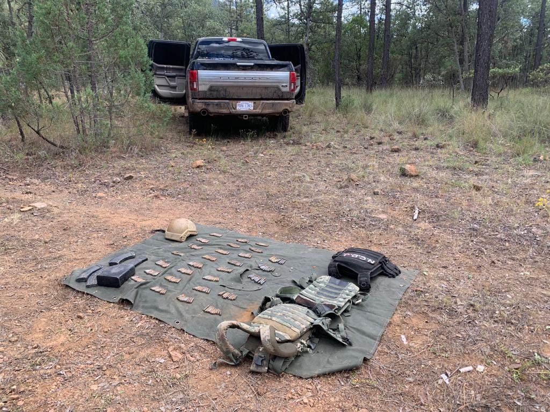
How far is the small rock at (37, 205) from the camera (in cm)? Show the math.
Edge pixels: (29, 205), (47, 205)
Actual span ≈ 22.4 cm
Span in pixels = 47 − 29 = 18 px
Focal length ≈ 390 px
Distance = focal length × actual span / span in pixels = 390 × 22.4 / 18 = 485.3 cm
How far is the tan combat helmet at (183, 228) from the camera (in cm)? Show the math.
Edge pixels: (164, 232), (197, 232)
Actual span ≈ 34.2 cm
Span in pixels = 197 − 164 = 33 px
Distance = focal length × actual span / span in pixels = 390 × 34.2 / 33 = 404.2 cm
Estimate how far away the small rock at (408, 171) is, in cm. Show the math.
Edge pixels: (399, 171), (418, 171)
Actual span ≈ 28.2 cm
Span in pixels = 418 − 399 = 19 px
Distance = focal length × actual span / span in pixels = 390 × 28.2 / 19 = 578.8 cm
